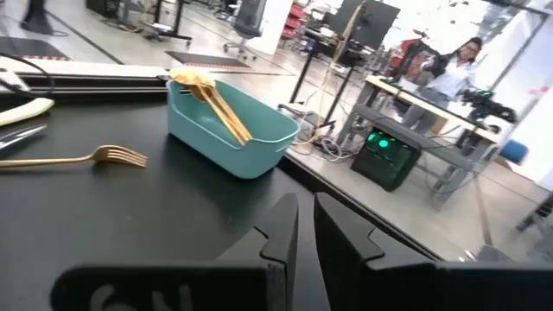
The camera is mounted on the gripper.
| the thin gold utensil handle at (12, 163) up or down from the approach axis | down |
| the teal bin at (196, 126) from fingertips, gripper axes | left 0.134m / down 0.048m / forward 0.305m |
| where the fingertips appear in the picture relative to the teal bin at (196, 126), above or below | below |
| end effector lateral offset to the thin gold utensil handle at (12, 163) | left 0.291m |
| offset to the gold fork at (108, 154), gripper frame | left 0.227m / down 0.065m / forward 0.232m |
